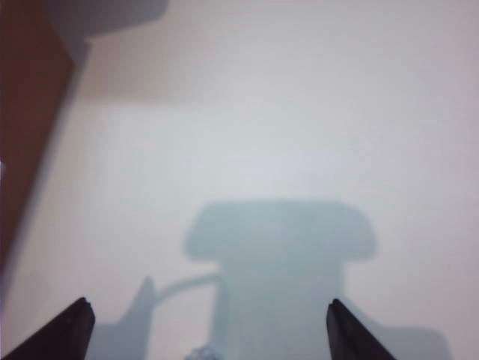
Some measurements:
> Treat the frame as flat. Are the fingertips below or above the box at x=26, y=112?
Below
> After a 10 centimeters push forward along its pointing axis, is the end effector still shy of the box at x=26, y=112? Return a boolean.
False
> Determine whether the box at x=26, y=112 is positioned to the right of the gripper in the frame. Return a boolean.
False
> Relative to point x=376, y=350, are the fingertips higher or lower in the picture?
Higher
